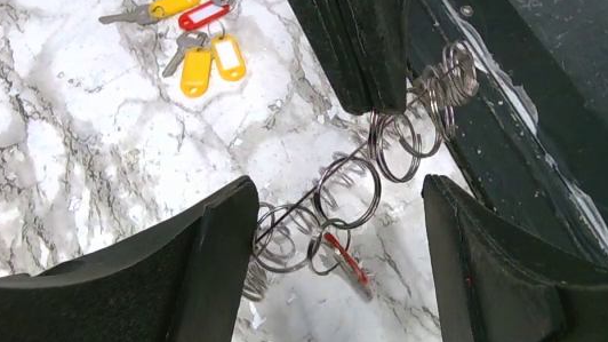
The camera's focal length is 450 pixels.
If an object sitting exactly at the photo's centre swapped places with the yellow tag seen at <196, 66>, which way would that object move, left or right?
left
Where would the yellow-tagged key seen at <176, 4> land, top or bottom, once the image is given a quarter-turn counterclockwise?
bottom
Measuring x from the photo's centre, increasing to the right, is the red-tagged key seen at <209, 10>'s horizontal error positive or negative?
negative
